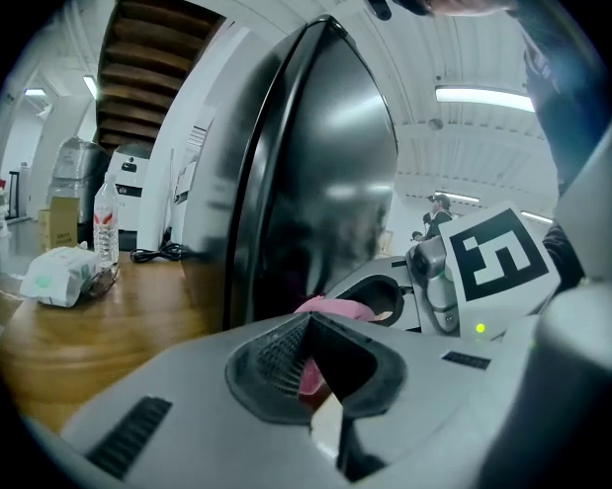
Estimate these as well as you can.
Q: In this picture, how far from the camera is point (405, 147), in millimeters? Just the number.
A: 2386
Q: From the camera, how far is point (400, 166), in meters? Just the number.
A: 3.159
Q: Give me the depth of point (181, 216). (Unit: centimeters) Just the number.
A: 105.1
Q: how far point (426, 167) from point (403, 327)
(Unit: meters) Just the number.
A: 4.282
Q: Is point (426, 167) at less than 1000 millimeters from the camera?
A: no
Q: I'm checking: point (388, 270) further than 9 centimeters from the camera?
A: yes
